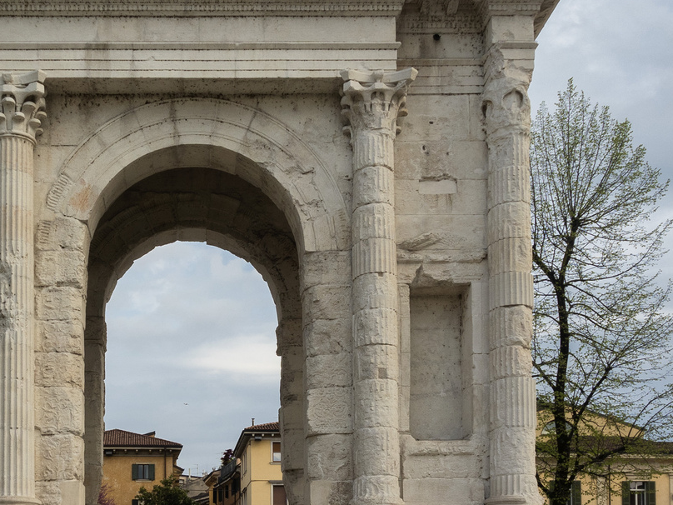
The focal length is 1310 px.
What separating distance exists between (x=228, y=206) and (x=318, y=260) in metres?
5.11

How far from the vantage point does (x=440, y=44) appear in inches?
823

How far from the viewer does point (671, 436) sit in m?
33.4

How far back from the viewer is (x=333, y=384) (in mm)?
19607

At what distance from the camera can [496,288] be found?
19.8 m

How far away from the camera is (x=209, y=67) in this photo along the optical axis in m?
19.7

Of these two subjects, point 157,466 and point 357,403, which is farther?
point 157,466

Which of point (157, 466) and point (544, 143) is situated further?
point (157, 466)

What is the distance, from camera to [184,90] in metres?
20.1

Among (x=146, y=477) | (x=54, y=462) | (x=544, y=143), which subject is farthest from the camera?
(x=146, y=477)

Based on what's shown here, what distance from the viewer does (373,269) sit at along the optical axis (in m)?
19.3

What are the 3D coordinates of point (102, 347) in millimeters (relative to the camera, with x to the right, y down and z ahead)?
(-4293, 1750, 23741)

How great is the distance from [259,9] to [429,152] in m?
3.45

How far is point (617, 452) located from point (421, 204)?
45.5ft

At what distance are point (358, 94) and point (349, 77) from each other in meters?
0.29

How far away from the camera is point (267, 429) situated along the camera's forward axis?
2616 inches

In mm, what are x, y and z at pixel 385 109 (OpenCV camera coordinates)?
(723, -2143, 19808)

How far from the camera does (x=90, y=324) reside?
931 inches

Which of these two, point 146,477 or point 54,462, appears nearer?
point 54,462

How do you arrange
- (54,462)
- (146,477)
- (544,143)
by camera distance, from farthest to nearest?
(146,477) > (544,143) > (54,462)

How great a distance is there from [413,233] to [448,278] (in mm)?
872

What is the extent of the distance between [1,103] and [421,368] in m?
7.55

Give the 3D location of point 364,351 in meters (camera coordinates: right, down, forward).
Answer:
(0.40, 1.43, 19.12)
